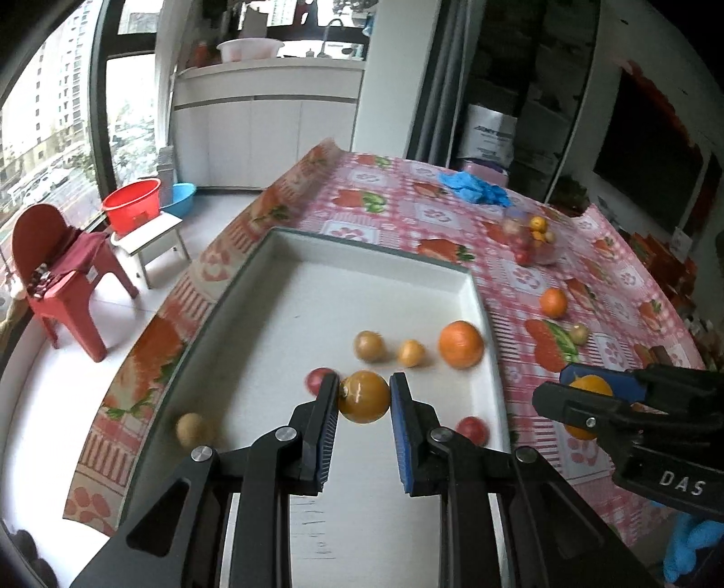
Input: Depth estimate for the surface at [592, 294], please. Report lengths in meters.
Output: About 0.364 meters
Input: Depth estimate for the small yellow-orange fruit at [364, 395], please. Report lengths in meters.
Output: About 0.107 meters
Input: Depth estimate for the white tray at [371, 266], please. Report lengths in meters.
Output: About 0.283 meters
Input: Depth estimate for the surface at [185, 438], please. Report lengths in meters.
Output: About 0.124 meters
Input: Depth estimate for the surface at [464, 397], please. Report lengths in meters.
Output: About 0.202 meters
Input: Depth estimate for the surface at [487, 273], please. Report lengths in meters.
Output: About 0.337 meters
